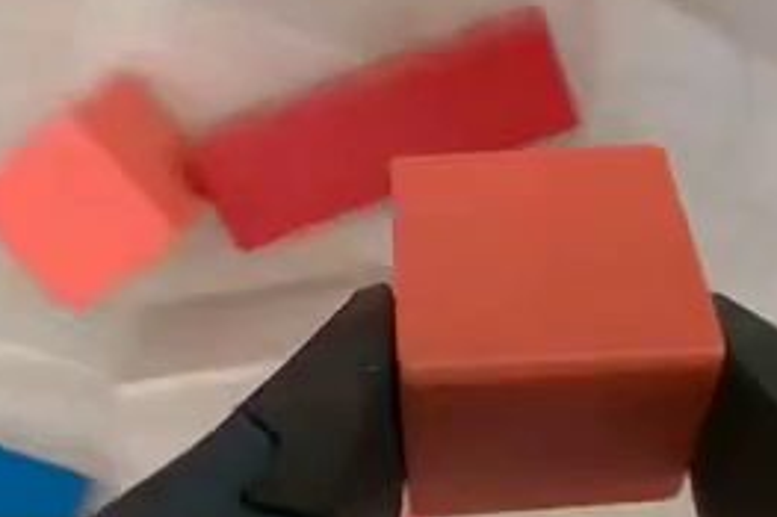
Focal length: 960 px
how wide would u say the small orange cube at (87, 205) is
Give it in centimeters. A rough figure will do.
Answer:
Side to side, the width of the small orange cube at (87, 205) is about 4 centimeters.
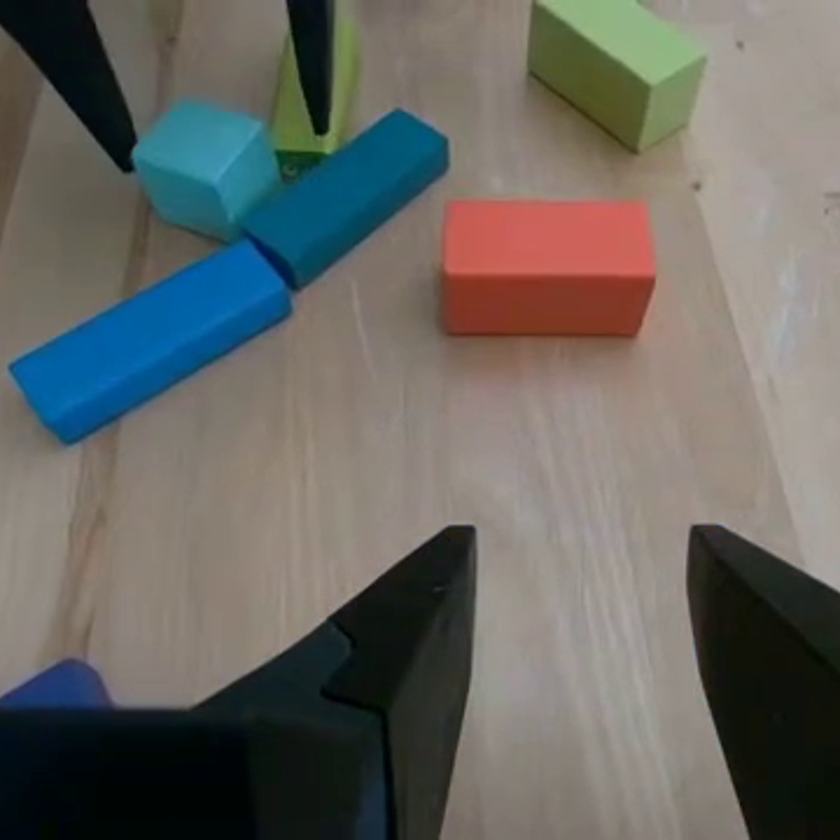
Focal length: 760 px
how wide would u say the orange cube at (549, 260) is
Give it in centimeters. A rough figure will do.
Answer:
Side to side, the width of the orange cube at (549, 260) is about 4 centimeters.
